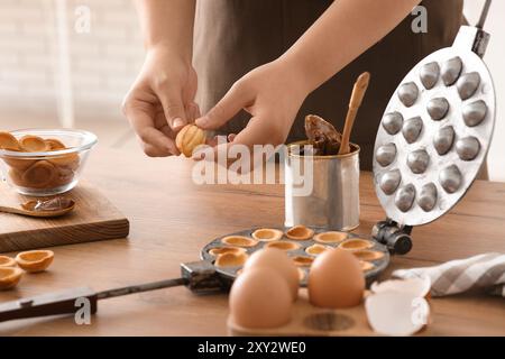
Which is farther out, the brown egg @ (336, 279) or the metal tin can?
the metal tin can
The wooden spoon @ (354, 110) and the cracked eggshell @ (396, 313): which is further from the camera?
the wooden spoon
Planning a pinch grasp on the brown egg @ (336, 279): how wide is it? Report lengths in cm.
4.5 cm
